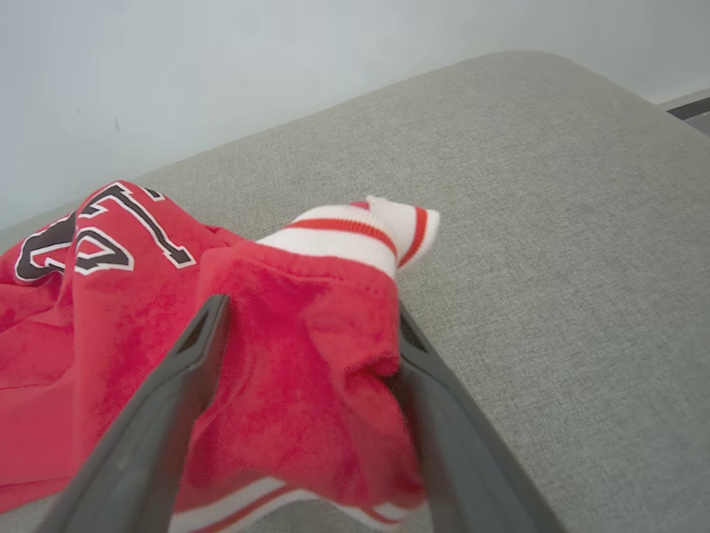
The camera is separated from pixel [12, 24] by 14 in.
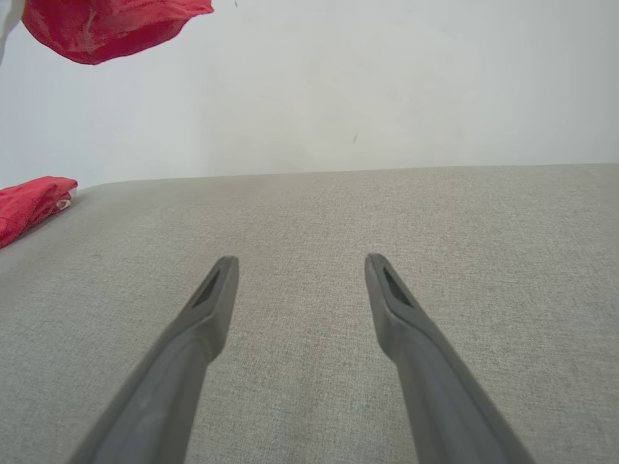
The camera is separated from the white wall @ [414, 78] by 21 in.
